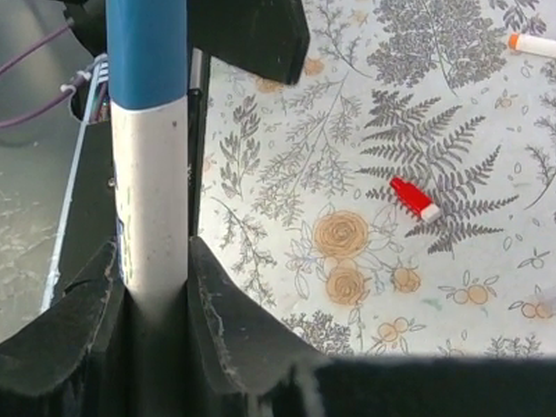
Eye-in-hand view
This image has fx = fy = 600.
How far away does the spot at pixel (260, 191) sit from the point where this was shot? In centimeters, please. 49.7 cm
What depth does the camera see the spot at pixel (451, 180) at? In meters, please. 0.463 m
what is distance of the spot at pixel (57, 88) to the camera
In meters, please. 0.636 m
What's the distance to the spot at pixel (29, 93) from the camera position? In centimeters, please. 64.6 cm
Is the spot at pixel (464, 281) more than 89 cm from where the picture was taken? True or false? false
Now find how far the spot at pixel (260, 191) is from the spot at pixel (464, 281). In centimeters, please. 16.5 cm
